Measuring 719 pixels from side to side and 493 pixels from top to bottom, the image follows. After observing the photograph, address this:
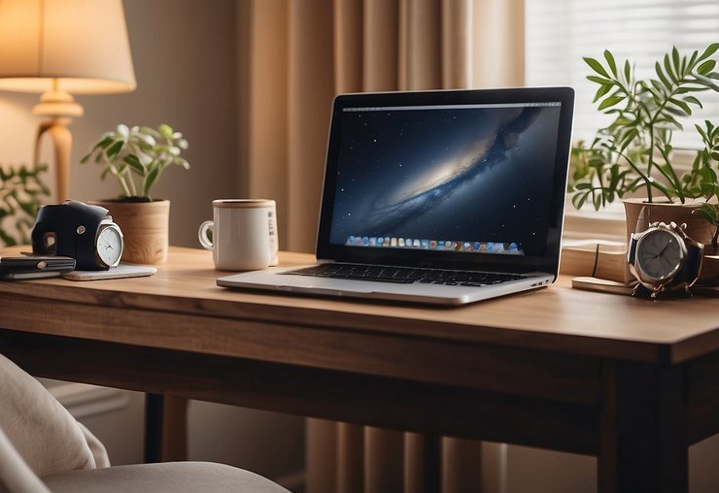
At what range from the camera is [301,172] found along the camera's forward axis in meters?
2.60

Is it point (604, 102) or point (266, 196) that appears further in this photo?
point (266, 196)

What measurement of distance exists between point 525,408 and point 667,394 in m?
0.20

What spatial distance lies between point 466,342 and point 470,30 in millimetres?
1139

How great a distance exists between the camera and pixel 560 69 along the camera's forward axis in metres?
2.42

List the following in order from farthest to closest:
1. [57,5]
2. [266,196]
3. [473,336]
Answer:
[266,196], [57,5], [473,336]

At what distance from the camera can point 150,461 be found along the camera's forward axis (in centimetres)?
238

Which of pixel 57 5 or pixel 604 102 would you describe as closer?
pixel 604 102

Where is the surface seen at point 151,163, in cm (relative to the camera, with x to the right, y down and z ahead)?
(-39, -15, 200)

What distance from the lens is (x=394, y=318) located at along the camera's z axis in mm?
1349

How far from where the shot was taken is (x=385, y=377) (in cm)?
150

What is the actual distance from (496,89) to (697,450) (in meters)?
0.98

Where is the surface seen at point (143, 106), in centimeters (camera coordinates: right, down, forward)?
(-55, -36, 274)

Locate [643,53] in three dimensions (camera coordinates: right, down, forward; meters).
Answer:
(0.60, -0.41, 2.31)

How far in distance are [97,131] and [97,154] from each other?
0.63 m

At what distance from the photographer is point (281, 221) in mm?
2761

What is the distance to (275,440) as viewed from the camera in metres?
3.03

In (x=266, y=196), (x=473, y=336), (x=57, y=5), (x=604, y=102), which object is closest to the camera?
(x=473, y=336)

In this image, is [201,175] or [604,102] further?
[201,175]

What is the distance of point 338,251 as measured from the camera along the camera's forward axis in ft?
5.93

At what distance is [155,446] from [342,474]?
1.54 feet

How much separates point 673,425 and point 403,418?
376 mm

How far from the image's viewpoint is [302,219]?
2589 millimetres
